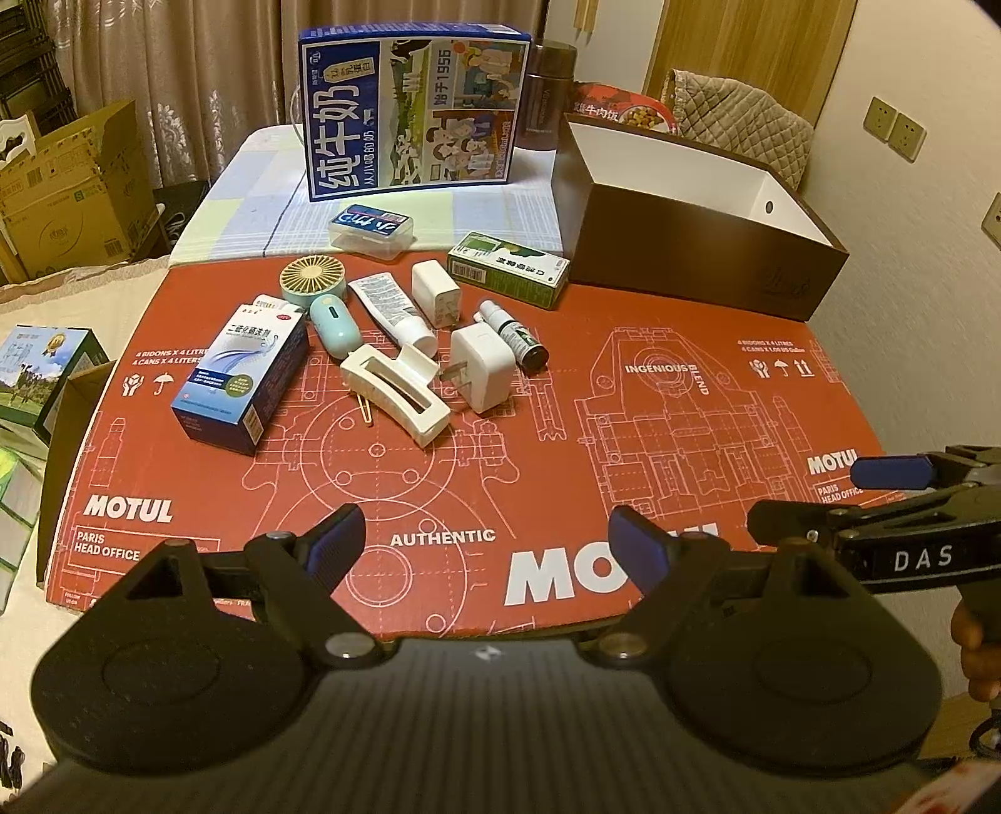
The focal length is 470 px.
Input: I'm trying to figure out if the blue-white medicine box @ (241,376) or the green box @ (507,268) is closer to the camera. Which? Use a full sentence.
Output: Comparing how far the blue-white medicine box @ (241,376) and the green box @ (507,268) are from the camera, the nearer is the blue-white medicine box.
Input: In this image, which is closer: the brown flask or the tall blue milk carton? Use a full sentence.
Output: The brown flask and the tall blue milk carton differ in depth, and the closer of them is the tall blue milk carton.
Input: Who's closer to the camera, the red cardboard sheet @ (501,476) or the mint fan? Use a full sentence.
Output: Weighing the red cardboard sheet against the mint fan for camera distance, the nearer is the red cardboard sheet.
